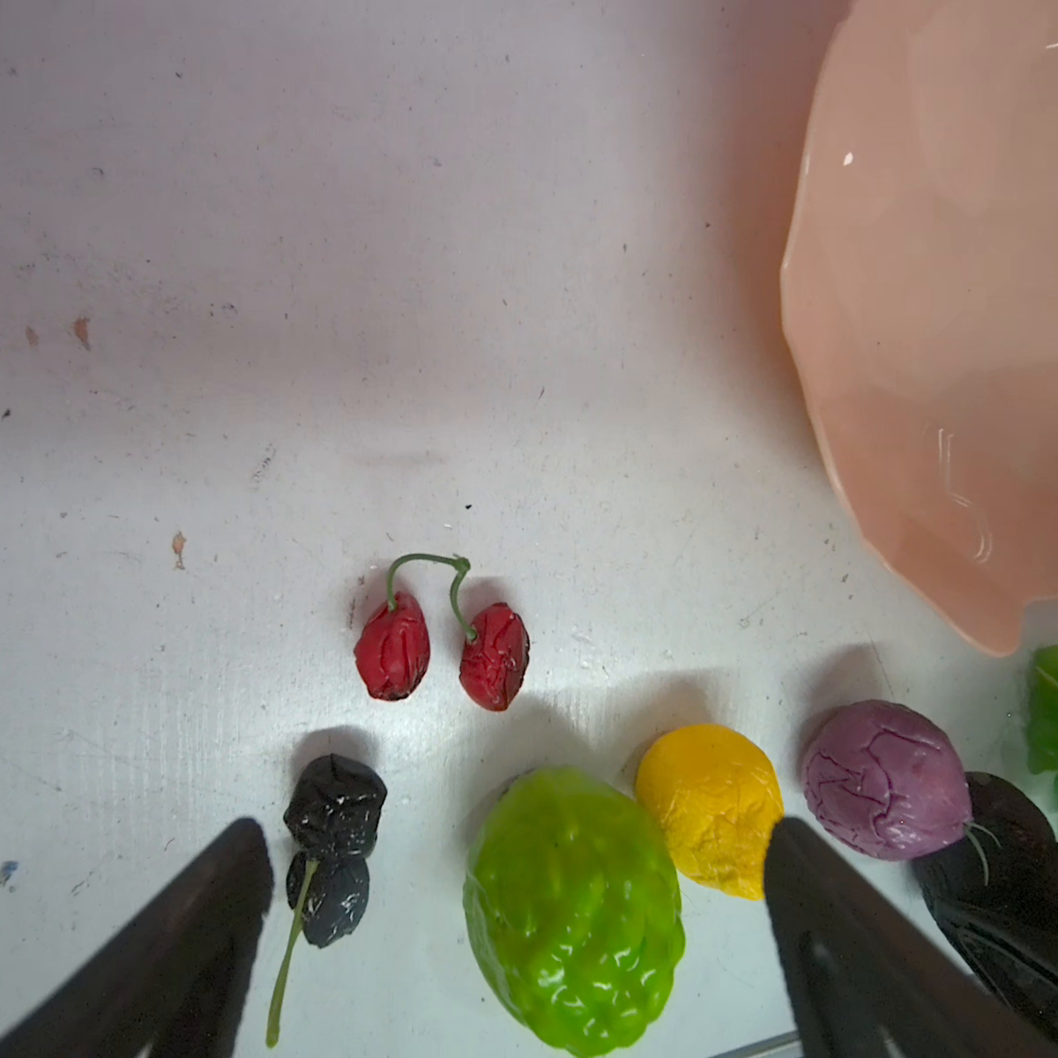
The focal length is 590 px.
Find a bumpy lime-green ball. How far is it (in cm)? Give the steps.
Location: (572, 887)
Edges: (468, 929), (680, 894)
Apparent size = sqrt((680 - 468)^2 + (929 - 894)^2) = 215 px
Physical size: about 7.0 cm
Depth = focal length * physical size / apparent size = 590 * 7.0 / 215 = 19.2 cm
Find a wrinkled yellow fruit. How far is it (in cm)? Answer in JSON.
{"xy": [707, 787], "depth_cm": 21.3}
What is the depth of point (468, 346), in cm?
20.3
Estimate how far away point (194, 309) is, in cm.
17.7
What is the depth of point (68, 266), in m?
0.17
